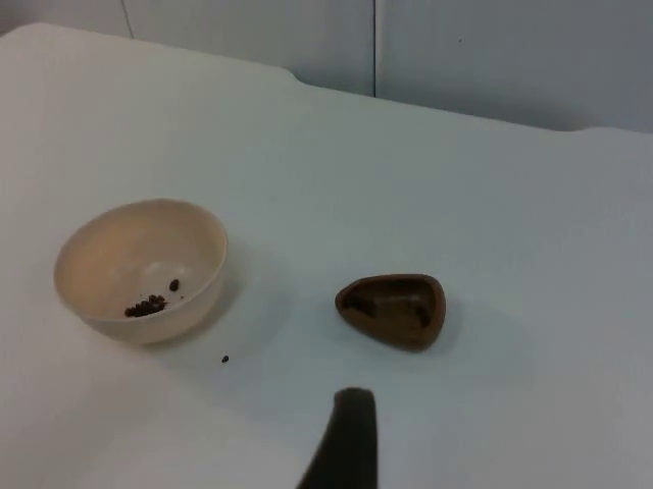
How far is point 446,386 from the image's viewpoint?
19.65 inches

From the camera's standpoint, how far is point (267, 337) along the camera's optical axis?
54.5cm

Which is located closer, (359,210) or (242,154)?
(359,210)

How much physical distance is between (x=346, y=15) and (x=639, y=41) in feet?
1.09

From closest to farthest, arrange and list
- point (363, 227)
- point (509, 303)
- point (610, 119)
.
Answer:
point (509, 303), point (363, 227), point (610, 119)

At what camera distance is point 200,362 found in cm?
53.1

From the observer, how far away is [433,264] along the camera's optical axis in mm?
597

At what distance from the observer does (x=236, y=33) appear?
866mm

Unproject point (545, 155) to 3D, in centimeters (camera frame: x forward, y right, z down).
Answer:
(70.9, 24.9, -12.1)

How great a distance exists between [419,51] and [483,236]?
10.96 inches

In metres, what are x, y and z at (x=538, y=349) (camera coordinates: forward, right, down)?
(0.519, 0.177, 0.073)

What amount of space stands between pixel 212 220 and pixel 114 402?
17.4 centimetres

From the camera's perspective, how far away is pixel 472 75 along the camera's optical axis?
2.498ft

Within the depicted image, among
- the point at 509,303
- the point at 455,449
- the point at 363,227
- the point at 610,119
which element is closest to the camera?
the point at 455,449

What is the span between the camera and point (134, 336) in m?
0.50

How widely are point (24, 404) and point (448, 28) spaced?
59.2 cm

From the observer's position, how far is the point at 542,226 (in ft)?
2.05

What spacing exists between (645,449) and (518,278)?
181 mm

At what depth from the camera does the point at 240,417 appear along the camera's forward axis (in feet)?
1.61

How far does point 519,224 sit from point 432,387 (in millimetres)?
220

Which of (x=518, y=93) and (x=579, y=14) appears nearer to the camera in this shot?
(x=579, y=14)

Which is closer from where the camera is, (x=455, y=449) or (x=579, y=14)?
(x=455, y=449)

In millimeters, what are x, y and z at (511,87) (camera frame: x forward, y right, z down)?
(752, 224, -211)
